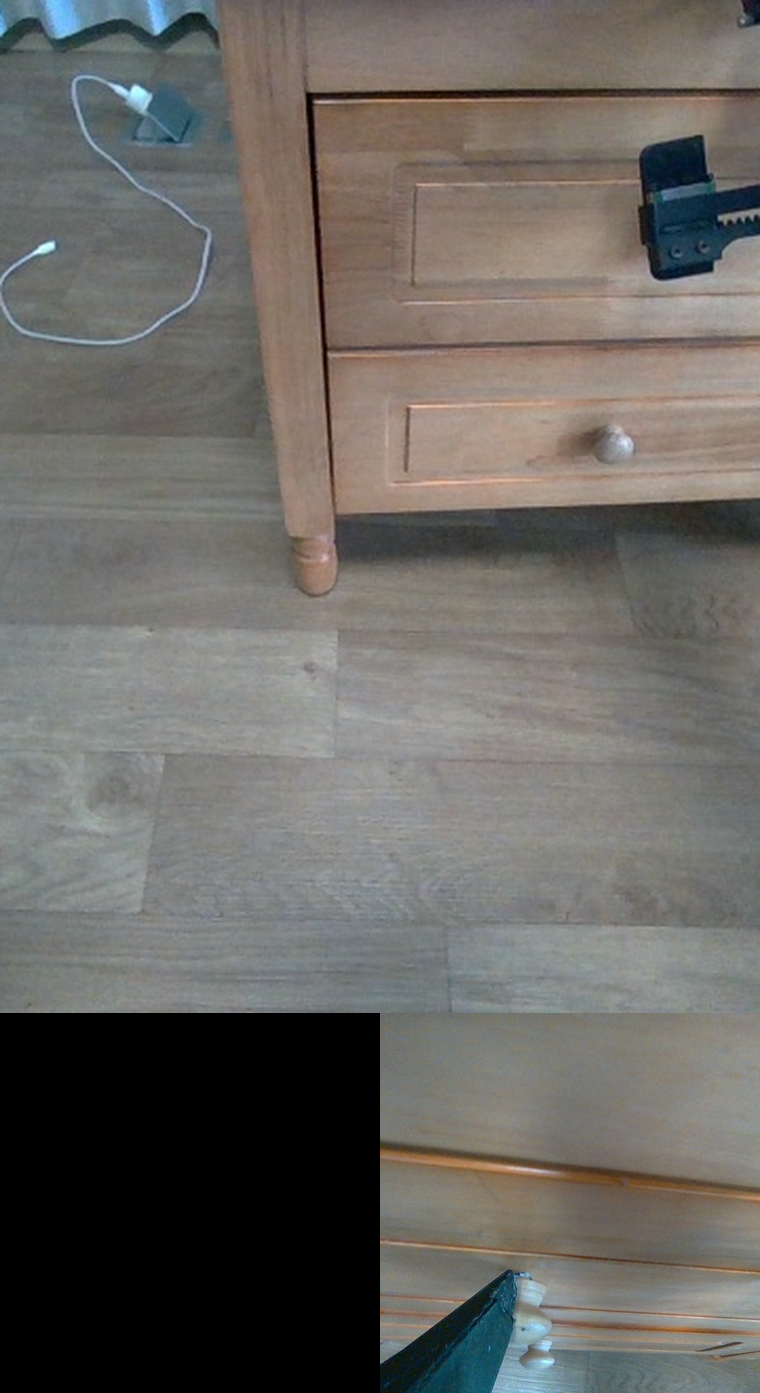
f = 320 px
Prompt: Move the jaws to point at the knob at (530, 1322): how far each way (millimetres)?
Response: left by 36 mm and down by 15 mm

